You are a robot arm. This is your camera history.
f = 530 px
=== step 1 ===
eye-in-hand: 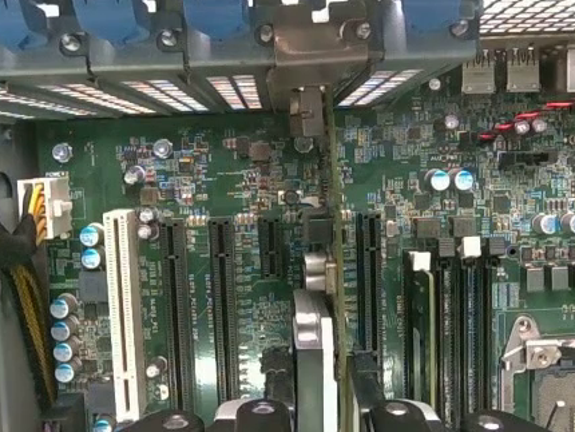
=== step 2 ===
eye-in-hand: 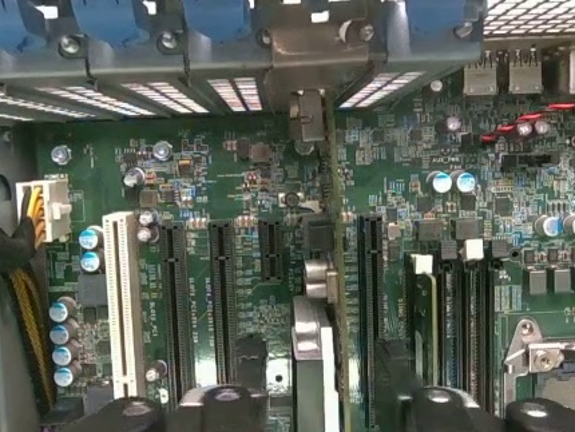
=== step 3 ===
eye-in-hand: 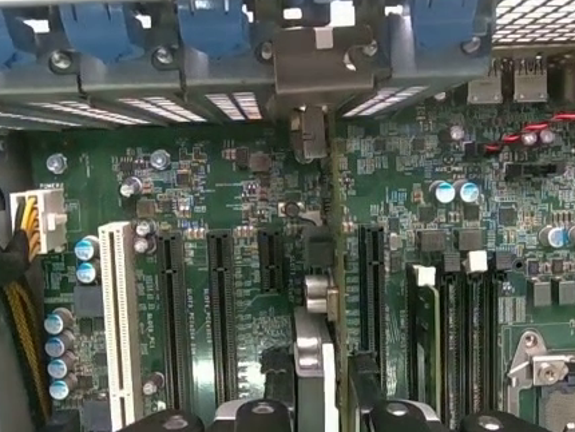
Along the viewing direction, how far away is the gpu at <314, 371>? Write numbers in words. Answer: one hundred forty-eight millimetres
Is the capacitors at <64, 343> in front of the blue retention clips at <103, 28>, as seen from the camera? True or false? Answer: false
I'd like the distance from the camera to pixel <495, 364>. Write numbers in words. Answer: two hundred nineteen millimetres
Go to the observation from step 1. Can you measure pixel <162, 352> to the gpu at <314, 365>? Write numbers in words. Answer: ninety-six millimetres
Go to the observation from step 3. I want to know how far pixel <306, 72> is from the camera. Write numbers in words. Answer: one hundred three millimetres
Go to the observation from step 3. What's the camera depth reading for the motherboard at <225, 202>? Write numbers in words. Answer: two hundred sixteen millimetres
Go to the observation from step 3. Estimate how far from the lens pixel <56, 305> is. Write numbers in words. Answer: two hundred eighteen millimetres
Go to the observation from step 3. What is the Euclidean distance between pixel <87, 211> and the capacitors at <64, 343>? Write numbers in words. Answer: fifty-four millimetres
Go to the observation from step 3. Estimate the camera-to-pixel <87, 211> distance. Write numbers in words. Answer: two hundred fourteen millimetres
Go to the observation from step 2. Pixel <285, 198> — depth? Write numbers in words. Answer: two hundred nineteen millimetres
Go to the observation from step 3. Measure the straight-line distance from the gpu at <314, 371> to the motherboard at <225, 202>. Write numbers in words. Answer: eighty-nine millimetres
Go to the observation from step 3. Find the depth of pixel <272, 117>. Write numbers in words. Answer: one hundred eighty-eight millimetres
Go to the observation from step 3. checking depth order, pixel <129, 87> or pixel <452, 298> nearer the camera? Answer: pixel <129, 87>
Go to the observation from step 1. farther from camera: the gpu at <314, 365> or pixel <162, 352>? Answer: pixel <162, 352>
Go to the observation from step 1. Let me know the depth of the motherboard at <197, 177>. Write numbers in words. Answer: two hundred twenty millimetres
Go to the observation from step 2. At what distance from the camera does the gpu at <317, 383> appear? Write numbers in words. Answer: one hundred fifty-five millimetres
